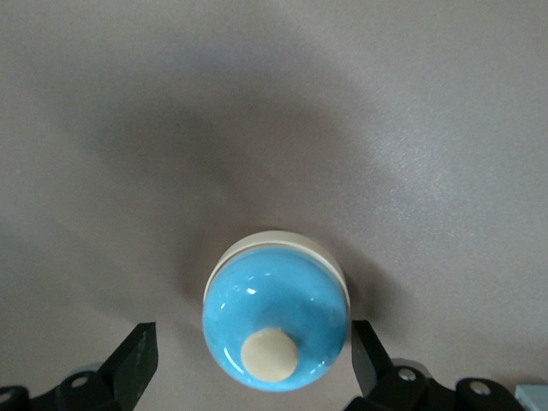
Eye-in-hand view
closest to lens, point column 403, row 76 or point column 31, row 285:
point column 403, row 76
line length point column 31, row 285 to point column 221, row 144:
12cm
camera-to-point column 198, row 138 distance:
14cm
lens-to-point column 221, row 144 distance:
14cm
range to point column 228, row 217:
14cm
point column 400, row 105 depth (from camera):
13cm
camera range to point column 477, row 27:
12cm
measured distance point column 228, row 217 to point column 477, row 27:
12cm
